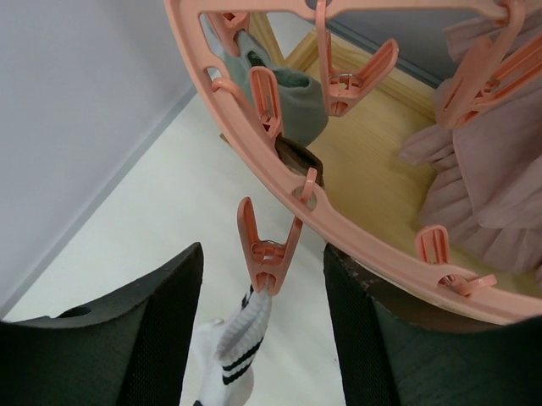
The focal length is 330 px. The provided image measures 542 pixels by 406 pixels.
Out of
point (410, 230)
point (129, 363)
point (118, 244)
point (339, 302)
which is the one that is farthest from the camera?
point (118, 244)

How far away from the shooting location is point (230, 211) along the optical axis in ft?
1.825

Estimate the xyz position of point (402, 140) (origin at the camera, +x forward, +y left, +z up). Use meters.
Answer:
(0.496, -0.198, 0.098)

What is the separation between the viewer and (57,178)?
0.572m

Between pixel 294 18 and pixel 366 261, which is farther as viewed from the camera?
pixel 294 18

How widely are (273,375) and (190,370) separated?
134mm

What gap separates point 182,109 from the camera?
25.17 inches

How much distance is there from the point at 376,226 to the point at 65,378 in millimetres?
464

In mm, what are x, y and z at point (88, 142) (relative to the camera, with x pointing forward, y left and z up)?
(569, 316, 110)

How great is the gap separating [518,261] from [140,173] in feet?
1.981

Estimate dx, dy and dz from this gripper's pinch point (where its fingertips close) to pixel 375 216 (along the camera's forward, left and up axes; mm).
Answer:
(333, -156, 5)

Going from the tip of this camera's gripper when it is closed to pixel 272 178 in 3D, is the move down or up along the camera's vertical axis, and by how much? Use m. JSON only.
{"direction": "up", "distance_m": 0.030}

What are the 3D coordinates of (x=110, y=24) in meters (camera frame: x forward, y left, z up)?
(0.471, 0.230, 0.261)

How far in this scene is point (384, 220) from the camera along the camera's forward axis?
0.478m

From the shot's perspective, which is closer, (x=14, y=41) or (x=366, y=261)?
(x=366, y=261)

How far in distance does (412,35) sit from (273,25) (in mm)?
249

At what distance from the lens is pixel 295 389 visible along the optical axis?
0.463 meters

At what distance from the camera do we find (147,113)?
62.2cm

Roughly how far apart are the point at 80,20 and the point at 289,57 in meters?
0.302

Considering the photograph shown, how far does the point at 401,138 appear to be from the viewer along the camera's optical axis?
49.7 centimetres

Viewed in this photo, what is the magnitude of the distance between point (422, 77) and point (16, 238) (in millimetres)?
756

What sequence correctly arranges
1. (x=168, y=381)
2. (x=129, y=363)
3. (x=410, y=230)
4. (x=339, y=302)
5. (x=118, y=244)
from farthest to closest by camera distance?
(x=118, y=244) > (x=410, y=230) > (x=339, y=302) > (x=168, y=381) > (x=129, y=363)

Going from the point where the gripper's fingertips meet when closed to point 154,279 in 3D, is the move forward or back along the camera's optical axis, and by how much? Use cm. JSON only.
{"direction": "back", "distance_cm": 4.7}

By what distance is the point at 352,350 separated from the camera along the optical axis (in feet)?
0.329

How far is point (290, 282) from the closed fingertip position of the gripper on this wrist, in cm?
36.5

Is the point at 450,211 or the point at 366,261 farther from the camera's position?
the point at 450,211

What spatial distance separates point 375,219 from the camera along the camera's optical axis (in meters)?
0.481
